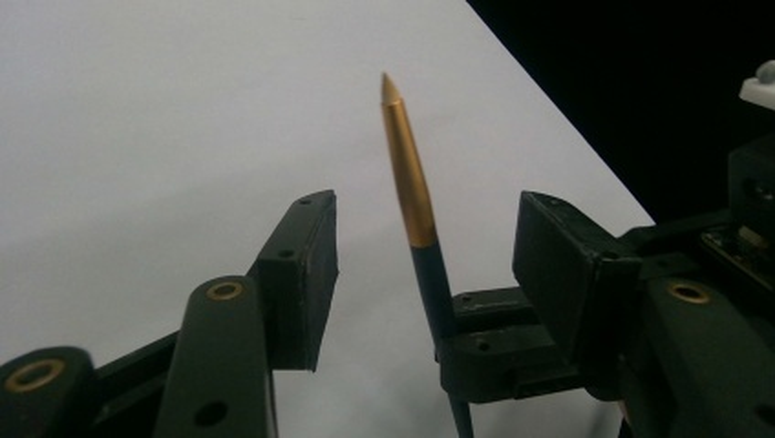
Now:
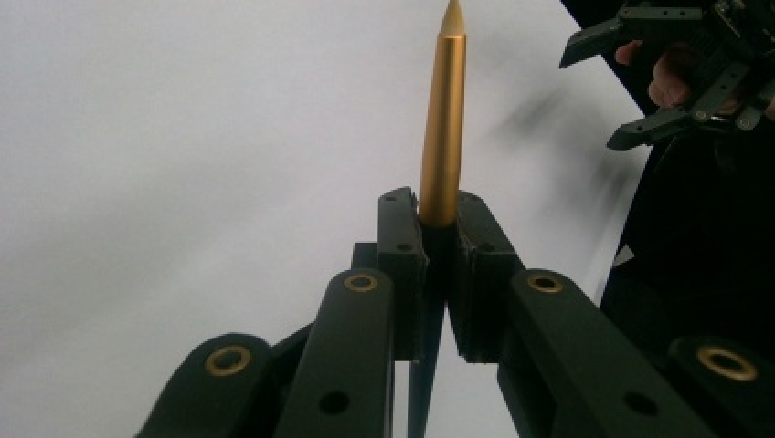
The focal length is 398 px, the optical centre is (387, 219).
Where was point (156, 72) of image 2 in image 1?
[98, 175]
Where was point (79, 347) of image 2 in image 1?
out of view
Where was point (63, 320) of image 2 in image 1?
out of view
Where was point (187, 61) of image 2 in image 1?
[137, 164]
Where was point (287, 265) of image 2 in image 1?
hidden
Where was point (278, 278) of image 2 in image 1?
hidden
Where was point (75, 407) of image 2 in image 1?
out of view
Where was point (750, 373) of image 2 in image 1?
on the gripper
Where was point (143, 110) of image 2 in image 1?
[71, 216]
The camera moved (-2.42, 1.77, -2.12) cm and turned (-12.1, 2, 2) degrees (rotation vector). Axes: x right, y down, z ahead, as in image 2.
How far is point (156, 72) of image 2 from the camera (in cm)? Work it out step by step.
In image 1: (98, 175)
Lens distortion: small
Without the rotation = (98, 175) rotated by (12.1, -2, -2) degrees = (59, 95)
Shift in x = 59 − 156 = -97 px
Pixels from centre = 59 − 387 = -328 px
Depth = (focal length × move right − pixels from centre × move ahead) ÷ shift = (398 × (-2.42) − (-328) × (-2.12)) ÷ (-97) = (-963.16 − 695.36) ÷ (-97) = -1658.52 ÷ (-97) = 17.1 cm
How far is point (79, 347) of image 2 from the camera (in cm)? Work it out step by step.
In image 1: out of view, so can't triangulate
Depth ≈ 12.5 cm
